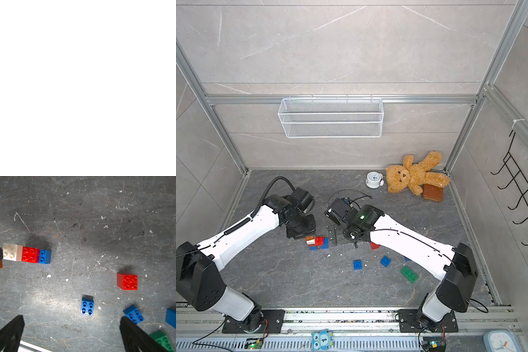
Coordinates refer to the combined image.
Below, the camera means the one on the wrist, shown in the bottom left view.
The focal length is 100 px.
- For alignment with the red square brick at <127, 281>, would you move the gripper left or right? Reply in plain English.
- Looks like right.
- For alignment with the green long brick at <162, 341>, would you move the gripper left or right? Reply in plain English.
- Looks like right.
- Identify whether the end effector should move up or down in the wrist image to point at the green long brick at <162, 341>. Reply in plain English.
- The gripper should go down.
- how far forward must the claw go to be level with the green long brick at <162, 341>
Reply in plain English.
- About 2.9 in along the axis.
